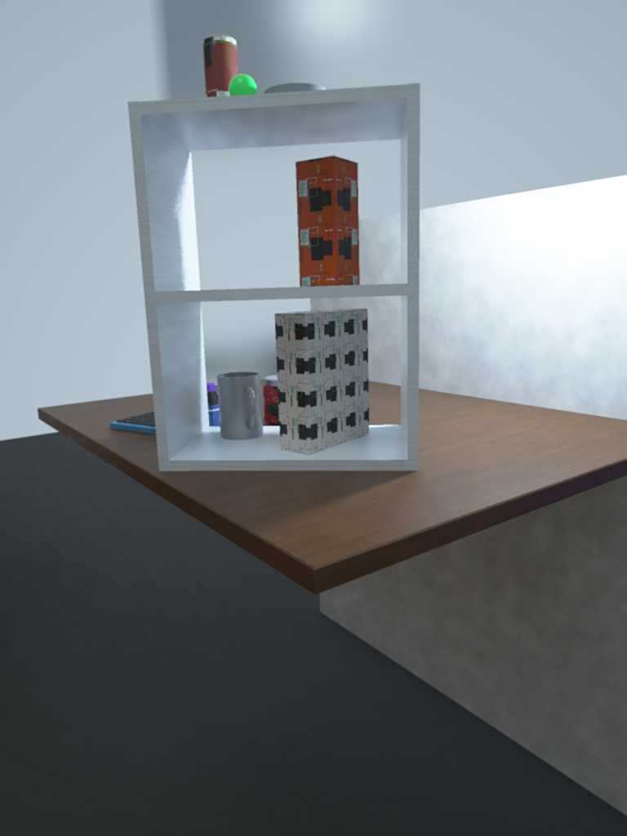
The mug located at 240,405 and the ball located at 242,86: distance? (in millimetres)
487 mm
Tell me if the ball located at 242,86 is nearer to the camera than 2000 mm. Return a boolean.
true
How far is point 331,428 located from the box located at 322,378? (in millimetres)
87 mm
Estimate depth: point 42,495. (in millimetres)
3635 mm
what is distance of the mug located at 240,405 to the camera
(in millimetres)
1067 mm
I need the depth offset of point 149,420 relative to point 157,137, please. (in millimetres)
349 mm
